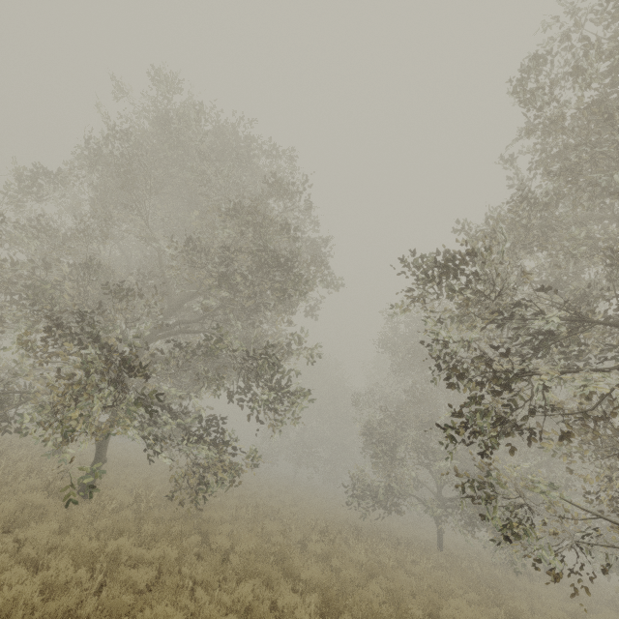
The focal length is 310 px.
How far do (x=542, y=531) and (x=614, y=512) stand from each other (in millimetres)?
2462

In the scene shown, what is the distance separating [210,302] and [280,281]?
8.35 ft

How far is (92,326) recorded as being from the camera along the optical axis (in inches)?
291

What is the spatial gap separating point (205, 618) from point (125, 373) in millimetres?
4565

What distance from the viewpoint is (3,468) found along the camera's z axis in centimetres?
982

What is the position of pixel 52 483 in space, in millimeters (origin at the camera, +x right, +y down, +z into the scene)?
(-7798, 5272, 9398)

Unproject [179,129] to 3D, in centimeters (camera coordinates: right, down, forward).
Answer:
(-460, -637, 1094)

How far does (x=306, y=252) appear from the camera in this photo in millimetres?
14523

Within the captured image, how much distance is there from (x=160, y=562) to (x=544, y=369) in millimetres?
8205

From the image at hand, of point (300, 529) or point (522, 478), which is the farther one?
point (300, 529)

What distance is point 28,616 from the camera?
4262mm

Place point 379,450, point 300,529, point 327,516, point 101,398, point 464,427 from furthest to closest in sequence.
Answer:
point 327,516 > point 379,450 > point 300,529 > point 101,398 > point 464,427

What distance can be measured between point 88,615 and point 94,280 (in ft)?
27.4

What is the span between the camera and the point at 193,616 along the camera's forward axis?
205 inches

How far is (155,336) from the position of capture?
12.2 metres

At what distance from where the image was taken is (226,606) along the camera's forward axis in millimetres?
5844

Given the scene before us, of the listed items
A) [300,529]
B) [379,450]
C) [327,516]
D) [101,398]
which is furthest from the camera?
[327,516]

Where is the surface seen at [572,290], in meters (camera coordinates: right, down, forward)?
(6.29, -0.45, 7.41)

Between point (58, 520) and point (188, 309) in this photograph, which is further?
point (188, 309)

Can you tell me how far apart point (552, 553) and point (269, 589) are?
5.82 m

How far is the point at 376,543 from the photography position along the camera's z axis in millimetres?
12914

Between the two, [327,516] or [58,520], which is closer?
[58,520]
